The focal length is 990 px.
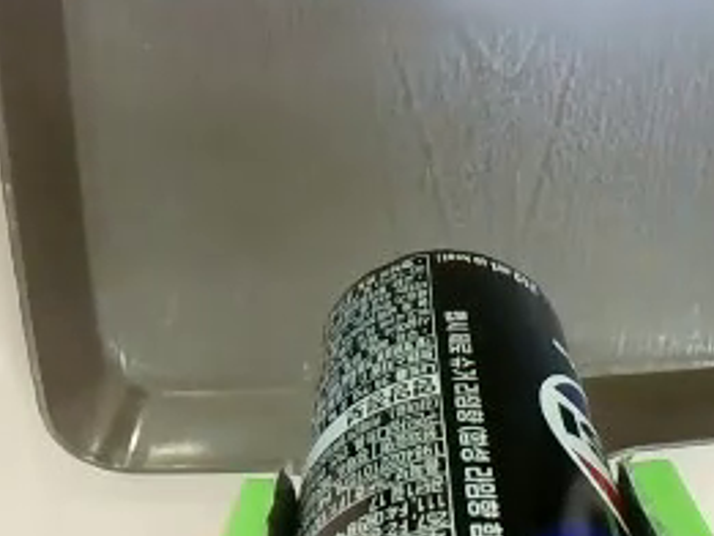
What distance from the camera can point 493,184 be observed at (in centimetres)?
32.9

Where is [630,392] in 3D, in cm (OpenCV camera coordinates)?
(10.2, 4.7, 35.9)

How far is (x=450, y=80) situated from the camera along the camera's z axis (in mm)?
314

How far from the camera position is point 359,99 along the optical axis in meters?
0.32

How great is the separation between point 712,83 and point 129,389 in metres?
0.23

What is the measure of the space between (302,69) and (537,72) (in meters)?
0.08

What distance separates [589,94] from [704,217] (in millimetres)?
64

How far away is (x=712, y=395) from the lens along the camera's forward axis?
0.36m

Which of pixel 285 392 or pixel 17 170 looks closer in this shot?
pixel 17 170

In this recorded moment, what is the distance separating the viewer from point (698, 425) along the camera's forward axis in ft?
1.17

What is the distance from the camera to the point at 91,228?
331 millimetres

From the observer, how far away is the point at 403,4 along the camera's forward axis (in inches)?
11.98

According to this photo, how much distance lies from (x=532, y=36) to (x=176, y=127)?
119 millimetres

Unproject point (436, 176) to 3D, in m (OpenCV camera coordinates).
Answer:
(0.026, -0.030, 0.327)

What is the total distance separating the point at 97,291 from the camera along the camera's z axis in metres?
0.34

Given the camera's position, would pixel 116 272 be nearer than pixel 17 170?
No

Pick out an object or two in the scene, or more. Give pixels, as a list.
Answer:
- can [458,507]
